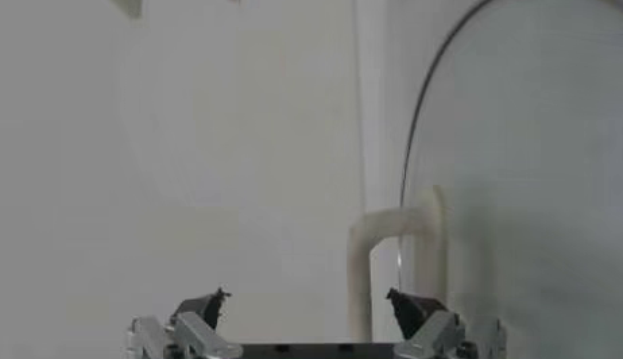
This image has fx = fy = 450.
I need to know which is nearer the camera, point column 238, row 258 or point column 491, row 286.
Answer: point column 491, row 286
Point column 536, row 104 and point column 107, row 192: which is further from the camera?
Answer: point column 107, row 192
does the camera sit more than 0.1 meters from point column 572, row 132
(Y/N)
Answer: Y
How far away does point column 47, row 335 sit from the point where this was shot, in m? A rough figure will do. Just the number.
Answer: 0.51
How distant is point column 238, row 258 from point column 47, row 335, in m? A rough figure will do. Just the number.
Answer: 0.25
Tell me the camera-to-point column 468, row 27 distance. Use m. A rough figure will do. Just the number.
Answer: 0.25
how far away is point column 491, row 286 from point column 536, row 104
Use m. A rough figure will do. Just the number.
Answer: 0.10
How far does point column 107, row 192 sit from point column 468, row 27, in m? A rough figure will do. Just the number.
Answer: 0.44
